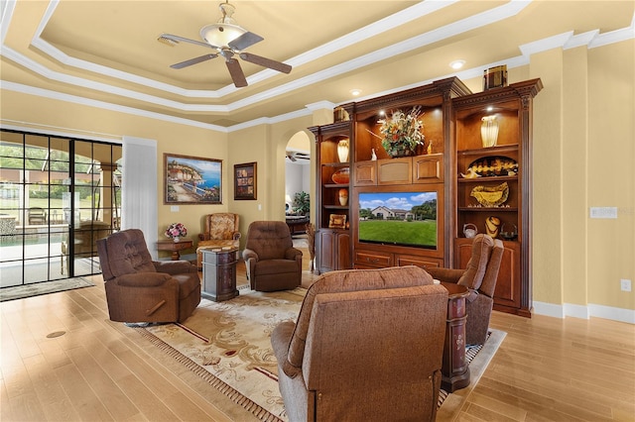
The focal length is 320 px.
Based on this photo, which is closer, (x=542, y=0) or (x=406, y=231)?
(x=542, y=0)

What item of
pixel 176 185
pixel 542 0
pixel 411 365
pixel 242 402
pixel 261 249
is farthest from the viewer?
pixel 176 185

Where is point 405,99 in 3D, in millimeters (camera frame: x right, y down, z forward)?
(1222, -1554, 4438)

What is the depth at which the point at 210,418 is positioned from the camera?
200cm

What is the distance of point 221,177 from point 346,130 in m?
3.64

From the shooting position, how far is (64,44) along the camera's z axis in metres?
4.33

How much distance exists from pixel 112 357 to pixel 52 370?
408mm

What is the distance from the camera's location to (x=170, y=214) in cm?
667

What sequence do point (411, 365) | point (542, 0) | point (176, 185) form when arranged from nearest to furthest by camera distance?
point (411, 365) → point (542, 0) → point (176, 185)

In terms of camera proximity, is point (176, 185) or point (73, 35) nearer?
point (73, 35)

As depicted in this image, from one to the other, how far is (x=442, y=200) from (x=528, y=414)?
8.31 ft

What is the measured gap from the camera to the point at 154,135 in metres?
6.40

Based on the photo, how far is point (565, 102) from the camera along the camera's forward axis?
3.70 meters

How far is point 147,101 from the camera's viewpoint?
230 inches

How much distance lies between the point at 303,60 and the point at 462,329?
4073mm

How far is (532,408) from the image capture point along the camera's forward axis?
209 cm

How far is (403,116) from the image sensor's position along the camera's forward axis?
4434mm

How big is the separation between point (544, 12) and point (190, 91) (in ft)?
17.9

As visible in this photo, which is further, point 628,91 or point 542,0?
point 628,91

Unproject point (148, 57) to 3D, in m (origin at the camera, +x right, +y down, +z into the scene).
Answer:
(-2.54, -2.30, 4.78)

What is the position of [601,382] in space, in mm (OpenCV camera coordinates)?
(2123, 1286, 2381)

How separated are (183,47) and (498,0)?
3880 mm

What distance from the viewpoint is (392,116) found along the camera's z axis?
464cm
